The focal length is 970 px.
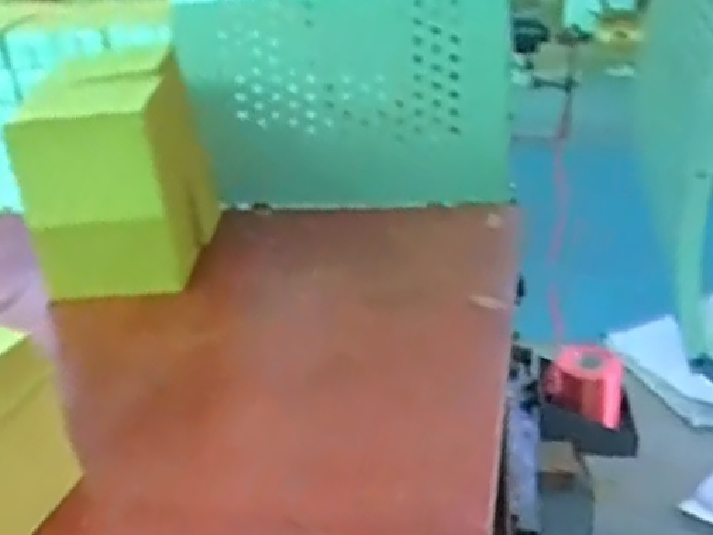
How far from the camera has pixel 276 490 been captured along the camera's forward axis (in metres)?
0.772

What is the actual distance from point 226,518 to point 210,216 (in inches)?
21.45

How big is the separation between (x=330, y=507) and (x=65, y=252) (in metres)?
0.513

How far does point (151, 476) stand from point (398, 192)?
31.06 inches

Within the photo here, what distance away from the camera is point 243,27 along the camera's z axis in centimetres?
127.7

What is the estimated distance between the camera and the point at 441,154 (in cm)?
140.2

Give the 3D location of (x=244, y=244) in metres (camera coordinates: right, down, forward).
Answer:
(-0.141, -0.029, 1.214)

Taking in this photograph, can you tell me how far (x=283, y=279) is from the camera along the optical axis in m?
1.112

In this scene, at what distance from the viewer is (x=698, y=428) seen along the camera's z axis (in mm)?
2324

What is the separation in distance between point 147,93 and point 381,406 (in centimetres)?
43.0

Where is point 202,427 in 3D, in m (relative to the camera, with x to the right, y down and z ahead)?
(-0.135, 0.140, 0.847)

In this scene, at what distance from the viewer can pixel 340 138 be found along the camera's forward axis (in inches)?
53.42

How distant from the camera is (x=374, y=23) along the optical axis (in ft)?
4.083

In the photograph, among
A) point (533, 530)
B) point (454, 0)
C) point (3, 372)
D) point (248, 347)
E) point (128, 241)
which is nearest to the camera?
point (3, 372)

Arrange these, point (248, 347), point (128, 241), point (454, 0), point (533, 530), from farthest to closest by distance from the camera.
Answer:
point (533, 530), point (454, 0), point (128, 241), point (248, 347)

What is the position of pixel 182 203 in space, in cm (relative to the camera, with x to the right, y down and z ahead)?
(-20.1, -7.4, 111.1)

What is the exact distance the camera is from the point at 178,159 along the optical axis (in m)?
1.110

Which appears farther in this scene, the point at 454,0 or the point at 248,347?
the point at 454,0

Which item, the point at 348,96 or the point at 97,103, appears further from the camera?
the point at 348,96

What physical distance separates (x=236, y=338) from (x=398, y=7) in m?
0.499

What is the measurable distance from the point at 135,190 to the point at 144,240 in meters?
0.065

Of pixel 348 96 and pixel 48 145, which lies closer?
pixel 48 145

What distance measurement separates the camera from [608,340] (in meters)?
2.489
